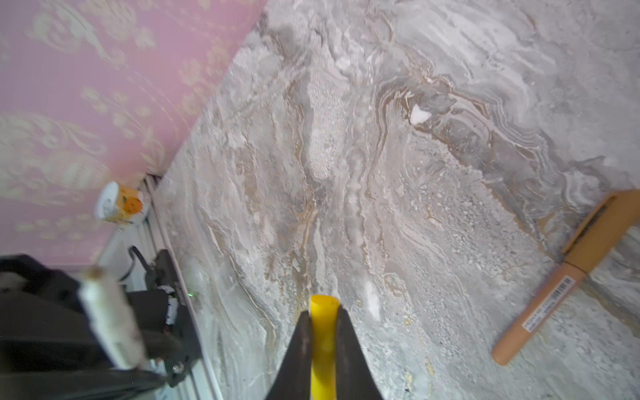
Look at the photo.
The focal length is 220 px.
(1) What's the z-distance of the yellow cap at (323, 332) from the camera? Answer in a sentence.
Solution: The depth is 8.6 centimetres.
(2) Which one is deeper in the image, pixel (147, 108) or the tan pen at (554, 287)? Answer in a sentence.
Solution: I'd go with pixel (147, 108).
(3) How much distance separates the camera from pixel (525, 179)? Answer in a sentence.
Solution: It's 17.7 centimetres away.
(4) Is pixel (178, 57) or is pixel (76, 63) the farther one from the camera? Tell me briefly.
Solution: Pixel (178, 57).
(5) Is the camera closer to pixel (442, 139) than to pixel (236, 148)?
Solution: yes
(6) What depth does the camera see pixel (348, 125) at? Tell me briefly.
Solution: Maybe 27.2 centimetres.
